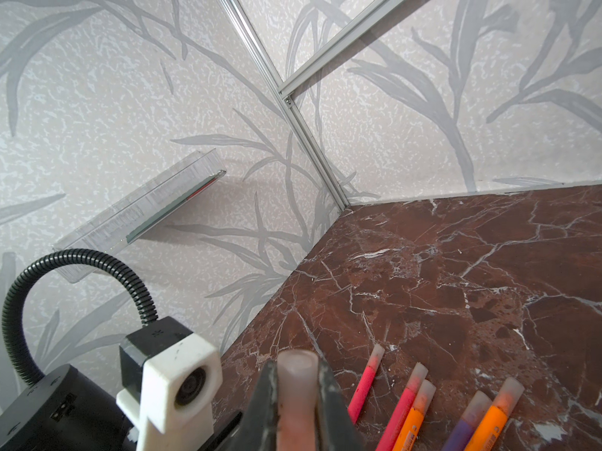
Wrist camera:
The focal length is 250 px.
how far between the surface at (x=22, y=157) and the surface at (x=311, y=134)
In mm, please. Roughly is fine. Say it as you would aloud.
six hundred seventy-three millimetres
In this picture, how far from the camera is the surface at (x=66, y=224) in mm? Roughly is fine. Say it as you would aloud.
five hundred two millimetres
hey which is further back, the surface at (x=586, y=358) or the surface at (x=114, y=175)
the surface at (x=114, y=175)
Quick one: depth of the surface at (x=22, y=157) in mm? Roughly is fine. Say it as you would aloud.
four hundred sixty-five millimetres
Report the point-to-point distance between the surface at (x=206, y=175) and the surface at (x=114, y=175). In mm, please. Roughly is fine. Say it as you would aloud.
one hundred ninety-nine millimetres
